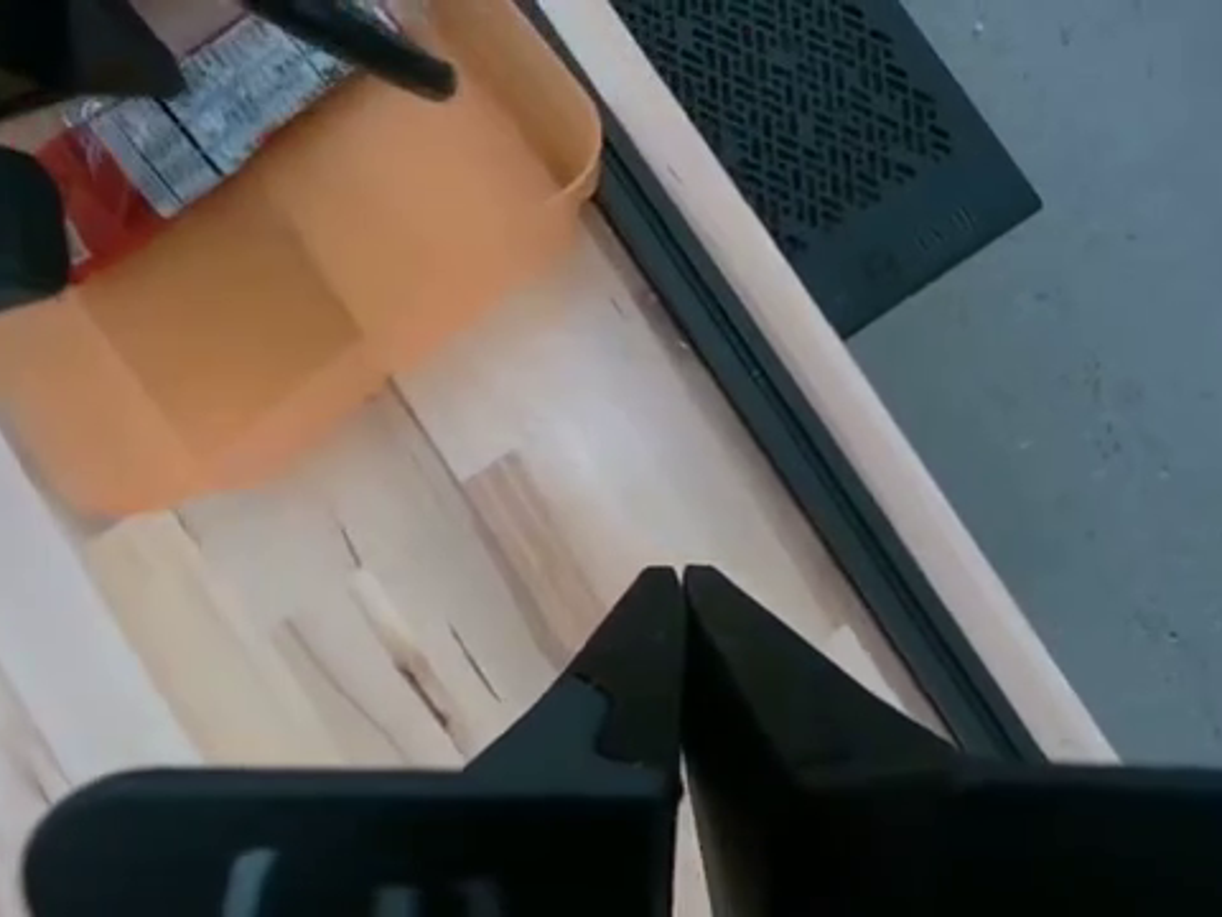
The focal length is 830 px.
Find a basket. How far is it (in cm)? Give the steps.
Location: (281, 281)
Edges: (30, 460), (571, 82)
Span in the image = √((571 - 30)² + (460 - 82)²) = 660 px
Physical span ≈ 24.3 cm
Depth = focal length · physical span / span in the image = 830 · 24.3 / 660 = 30.6 cm
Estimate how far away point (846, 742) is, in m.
0.062
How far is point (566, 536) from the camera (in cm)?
30.7
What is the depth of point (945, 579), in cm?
28.8
